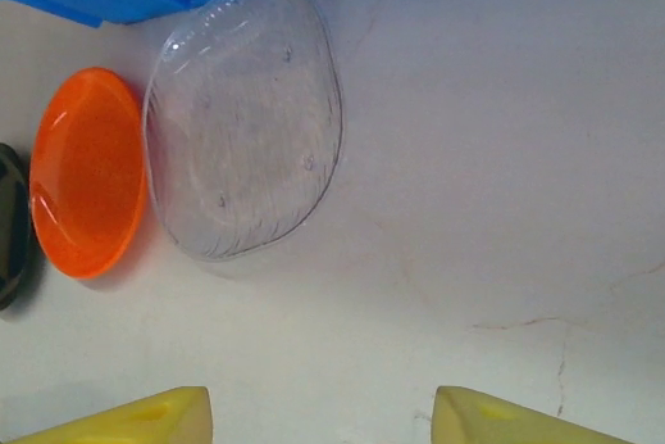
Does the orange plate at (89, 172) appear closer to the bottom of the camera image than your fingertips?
No.
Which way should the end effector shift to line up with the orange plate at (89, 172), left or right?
Left.
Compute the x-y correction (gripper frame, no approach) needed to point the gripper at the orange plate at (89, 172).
Left: 173 mm, down: 56 mm.
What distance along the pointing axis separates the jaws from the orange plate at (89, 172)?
283 mm.
